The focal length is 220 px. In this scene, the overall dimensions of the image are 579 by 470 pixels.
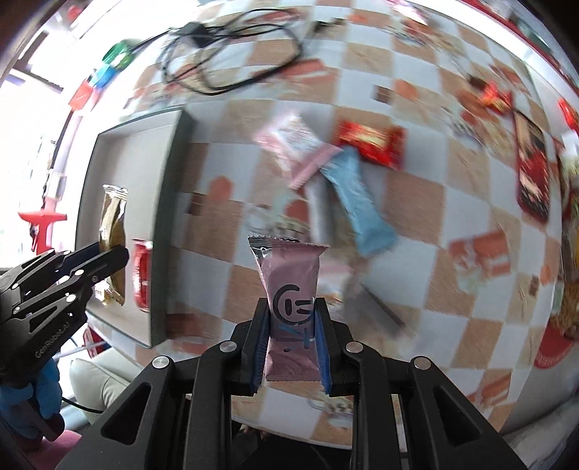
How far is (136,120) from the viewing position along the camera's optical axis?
23.1 centimetres

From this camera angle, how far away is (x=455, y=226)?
15.7 cm

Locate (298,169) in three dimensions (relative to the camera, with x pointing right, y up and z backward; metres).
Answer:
(0.006, 0.066, -0.182)

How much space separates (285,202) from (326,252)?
0.06 m

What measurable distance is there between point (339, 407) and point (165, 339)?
0.21 meters

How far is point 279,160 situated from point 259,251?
116 mm

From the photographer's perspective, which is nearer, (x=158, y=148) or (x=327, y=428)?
(x=327, y=428)

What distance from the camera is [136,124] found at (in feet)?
0.78

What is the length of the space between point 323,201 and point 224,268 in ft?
0.36

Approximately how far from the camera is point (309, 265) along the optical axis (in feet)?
0.35

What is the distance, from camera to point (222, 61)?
21.7 centimetres

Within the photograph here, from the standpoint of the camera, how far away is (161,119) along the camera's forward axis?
219 mm

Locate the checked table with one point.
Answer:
(415, 271)

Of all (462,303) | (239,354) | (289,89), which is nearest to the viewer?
(239,354)

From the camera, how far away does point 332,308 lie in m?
0.18

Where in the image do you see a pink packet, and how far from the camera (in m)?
(289, 303), 0.107 m

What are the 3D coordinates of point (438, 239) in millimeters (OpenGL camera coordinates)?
(125, 6, -161)

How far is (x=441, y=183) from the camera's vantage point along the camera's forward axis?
160mm

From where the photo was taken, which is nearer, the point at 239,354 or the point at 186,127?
the point at 239,354
